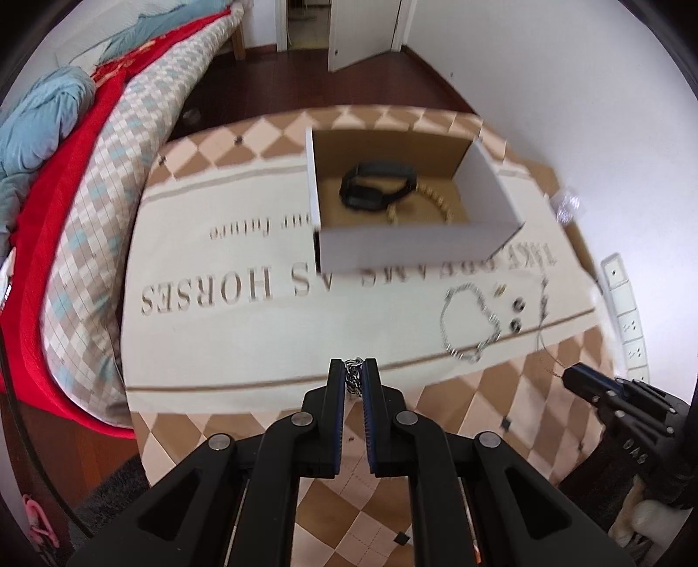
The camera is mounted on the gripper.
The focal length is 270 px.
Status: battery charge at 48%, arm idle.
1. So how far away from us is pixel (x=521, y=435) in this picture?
20.0 cm.
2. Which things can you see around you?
A table, an open box, jewellery, a bed, a power strip, a door and gripper jaws.
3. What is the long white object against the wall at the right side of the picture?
It is a white power strip with several sockets.
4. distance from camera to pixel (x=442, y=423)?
20.1 cm.
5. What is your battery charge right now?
48%.
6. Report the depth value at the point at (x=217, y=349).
20.5 cm.
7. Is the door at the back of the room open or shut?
Open.
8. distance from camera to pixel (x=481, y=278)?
25.2 cm.
